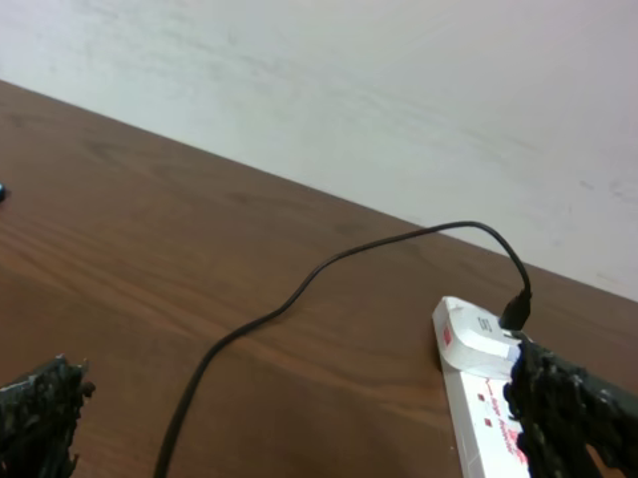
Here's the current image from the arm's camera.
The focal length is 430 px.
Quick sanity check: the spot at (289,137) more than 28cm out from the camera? Yes.
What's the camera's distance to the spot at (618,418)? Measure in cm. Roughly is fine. The camera is 7cm from the spot at (618,418).
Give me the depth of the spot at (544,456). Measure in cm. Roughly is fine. That's 9cm.
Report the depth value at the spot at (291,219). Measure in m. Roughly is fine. The camera is 0.52m from the spot at (291,219).
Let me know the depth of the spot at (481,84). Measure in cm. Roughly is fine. Its depth is about 54cm.
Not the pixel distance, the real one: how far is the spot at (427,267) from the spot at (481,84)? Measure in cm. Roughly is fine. About 24cm.
